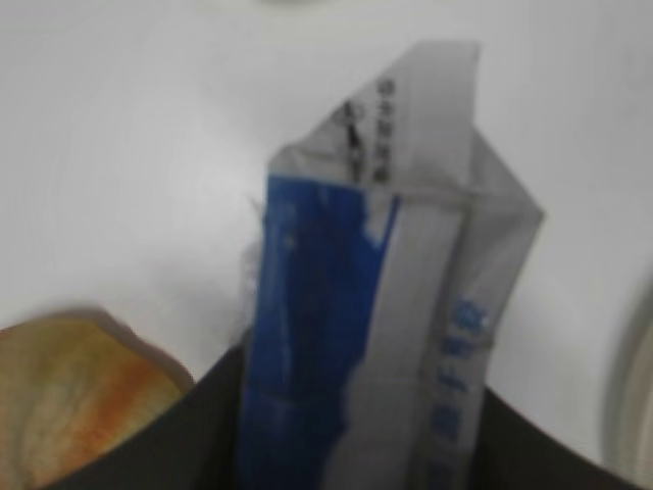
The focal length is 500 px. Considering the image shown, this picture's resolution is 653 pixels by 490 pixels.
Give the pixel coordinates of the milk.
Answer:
(408, 296)

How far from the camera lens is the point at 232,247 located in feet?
0.760

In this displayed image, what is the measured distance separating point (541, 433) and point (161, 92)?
206 millimetres

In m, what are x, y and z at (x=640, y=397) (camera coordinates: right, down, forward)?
(0.144, 0.078, 0.232)

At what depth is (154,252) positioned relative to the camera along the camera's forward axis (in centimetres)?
23.0

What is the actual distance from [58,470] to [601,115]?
273mm

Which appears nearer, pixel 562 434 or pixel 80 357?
pixel 80 357

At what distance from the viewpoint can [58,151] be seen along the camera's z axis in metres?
0.225

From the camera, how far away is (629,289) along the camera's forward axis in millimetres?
238

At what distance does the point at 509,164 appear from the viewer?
0.774 ft

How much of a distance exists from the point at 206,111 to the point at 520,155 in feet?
0.481

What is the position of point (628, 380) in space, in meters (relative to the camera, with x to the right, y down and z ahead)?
(0.136, 0.069, 0.229)

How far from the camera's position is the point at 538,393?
0.792 feet

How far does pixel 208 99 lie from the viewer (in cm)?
22.8

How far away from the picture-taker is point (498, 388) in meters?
0.241

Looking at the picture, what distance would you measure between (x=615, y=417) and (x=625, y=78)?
0.158 meters

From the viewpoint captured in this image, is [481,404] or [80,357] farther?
[80,357]
